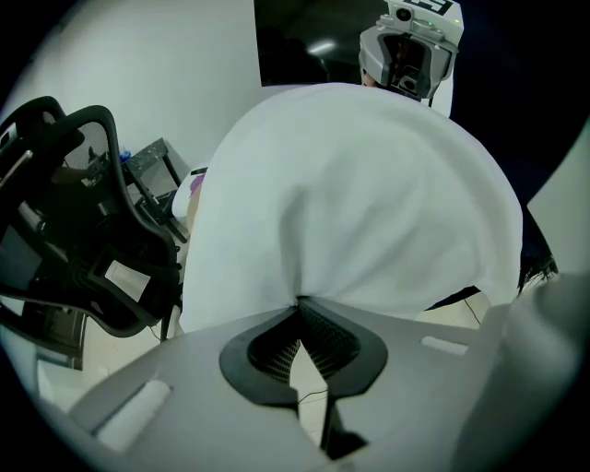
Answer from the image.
- distance camera to point 202,151: 97.2 centimetres
- additional distance point 188,160 beyond point 253,104: 15.6 centimetres
- Euclidean point 253,104–point 188,160: 73.9 centimetres
- spatial distance point 203,176 to point 202,151: 36.9 centimetres
